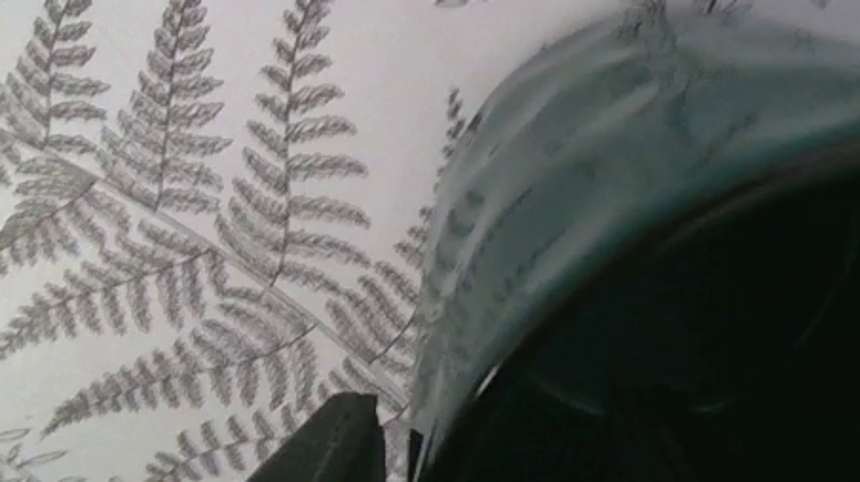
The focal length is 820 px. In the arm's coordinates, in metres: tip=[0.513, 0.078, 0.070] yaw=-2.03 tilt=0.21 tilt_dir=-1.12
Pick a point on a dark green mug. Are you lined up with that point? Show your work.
Dark green mug: at (855, 325)
Where the gripper would land: (476, 265)
Error right in the picture ≈ 0.065 m
Error up in the picture ≈ -0.011 m
Picture right, in the arm's axes = (cos(yaw), sin(yaw)) = (cos(-2.03), sin(-2.03)) = (-0.443, -0.896)
Picture up, in the arm's axes = (-sin(yaw), cos(yaw)) = (0.896, -0.443)
Move = error right × picture right + error up × picture up = 0.065 × (-0.443, -0.896) + (-0.011) × (0.896, -0.443) = (-0.039, -0.053) m
Goal = tip + move = (0.513, 0.078) + (-0.039, -0.053) = (0.474, 0.025) m
Distance to move = √((-0.039)² + (-0.053)²) = 0.066 m
Lined up (within 0.02 m)? 0.066 ≥ 0.02, so no
